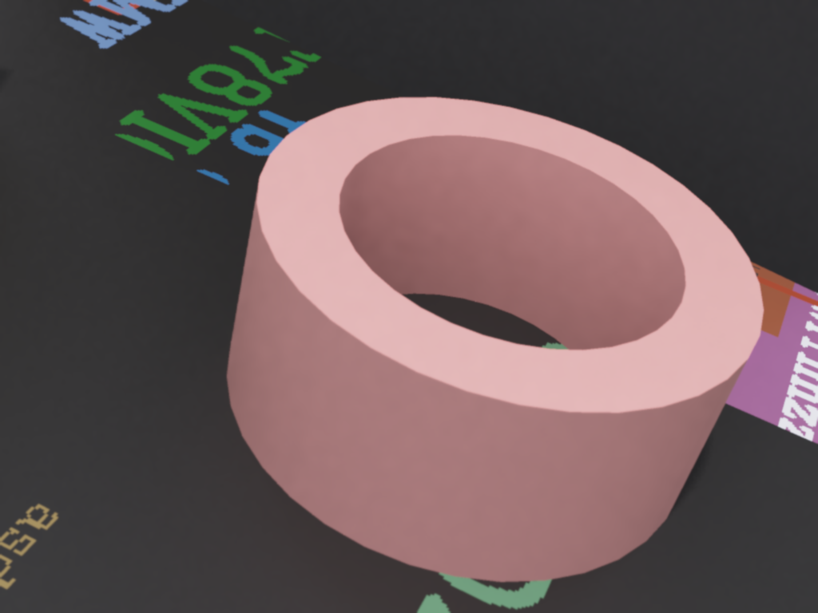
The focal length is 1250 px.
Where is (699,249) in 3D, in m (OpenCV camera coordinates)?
(0.064, -0.013, 0.276)

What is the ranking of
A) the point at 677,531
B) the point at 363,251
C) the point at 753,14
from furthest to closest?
the point at 753,14 > the point at 363,251 > the point at 677,531

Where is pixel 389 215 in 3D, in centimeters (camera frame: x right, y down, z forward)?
(-0.5, -2.2, 29.9)

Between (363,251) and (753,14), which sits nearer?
(363,251)

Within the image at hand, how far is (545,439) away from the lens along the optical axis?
0.23 m

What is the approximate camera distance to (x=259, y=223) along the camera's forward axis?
249 mm

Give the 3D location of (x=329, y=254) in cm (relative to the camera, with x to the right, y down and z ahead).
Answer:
(-1.6, -1.0, 24.5)

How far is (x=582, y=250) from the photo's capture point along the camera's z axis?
30.4cm

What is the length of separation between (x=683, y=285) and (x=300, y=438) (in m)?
0.09

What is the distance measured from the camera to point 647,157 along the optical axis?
1.216ft

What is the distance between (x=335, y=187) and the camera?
0.865ft

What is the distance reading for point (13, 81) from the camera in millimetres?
359

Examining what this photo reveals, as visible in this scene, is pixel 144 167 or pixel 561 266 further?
pixel 144 167

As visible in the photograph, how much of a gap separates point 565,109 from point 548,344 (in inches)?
3.62

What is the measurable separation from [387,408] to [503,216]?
0.302ft

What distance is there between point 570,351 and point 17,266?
0.14 m

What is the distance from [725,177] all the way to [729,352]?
0.412ft

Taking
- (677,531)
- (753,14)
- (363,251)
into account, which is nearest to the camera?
(677,531)

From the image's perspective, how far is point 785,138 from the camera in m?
0.35

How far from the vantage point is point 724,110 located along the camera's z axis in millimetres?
352

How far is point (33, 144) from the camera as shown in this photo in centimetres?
33.7

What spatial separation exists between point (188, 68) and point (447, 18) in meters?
0.08
